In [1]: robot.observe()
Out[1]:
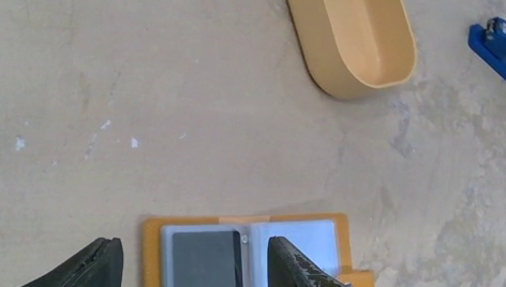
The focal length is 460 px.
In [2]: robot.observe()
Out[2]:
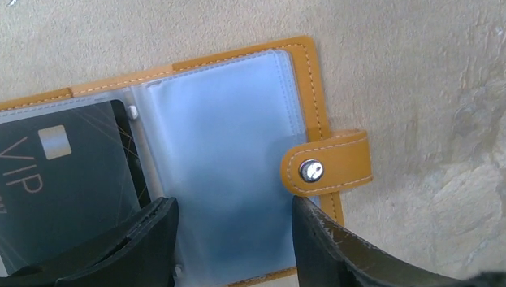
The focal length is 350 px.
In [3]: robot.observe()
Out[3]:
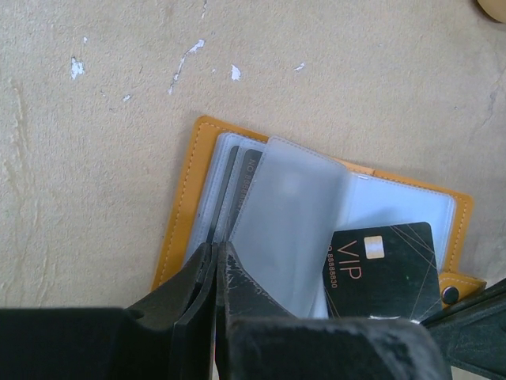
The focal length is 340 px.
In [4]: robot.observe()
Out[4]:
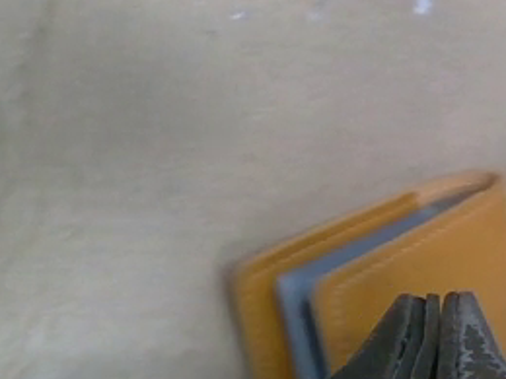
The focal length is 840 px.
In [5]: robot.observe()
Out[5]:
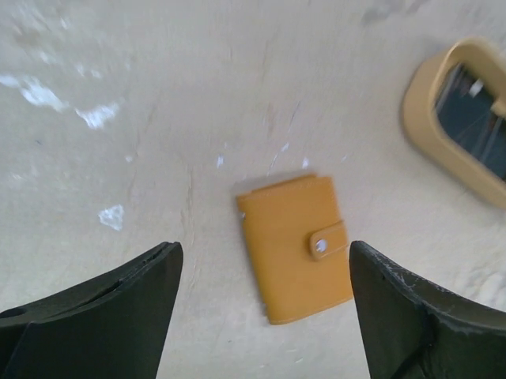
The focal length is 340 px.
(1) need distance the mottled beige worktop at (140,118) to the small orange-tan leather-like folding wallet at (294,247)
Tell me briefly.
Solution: Best guess: 14.6 centimetres.
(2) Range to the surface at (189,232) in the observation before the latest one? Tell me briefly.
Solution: The depth is 20.3 centimetres.
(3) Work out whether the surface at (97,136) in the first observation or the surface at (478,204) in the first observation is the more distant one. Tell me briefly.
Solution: Probably the surface at (478,204) in the first observation.
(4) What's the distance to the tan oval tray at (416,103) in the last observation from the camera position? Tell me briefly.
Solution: Its depth is about 28.2 centimetres.
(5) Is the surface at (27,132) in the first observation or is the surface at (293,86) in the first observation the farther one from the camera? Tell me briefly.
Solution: The surface at (293,86) in the first observation, it's more distant.
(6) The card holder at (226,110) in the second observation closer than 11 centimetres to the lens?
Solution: No.
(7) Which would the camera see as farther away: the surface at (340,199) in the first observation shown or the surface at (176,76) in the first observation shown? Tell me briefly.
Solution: The surface at (340,199) in the first observation shown, it's more distant.
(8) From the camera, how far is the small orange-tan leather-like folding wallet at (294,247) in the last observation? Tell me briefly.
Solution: Looks like 25.7 centimetres.
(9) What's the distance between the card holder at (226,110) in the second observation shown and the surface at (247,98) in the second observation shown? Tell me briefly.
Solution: Close to 1.0 centimetres.
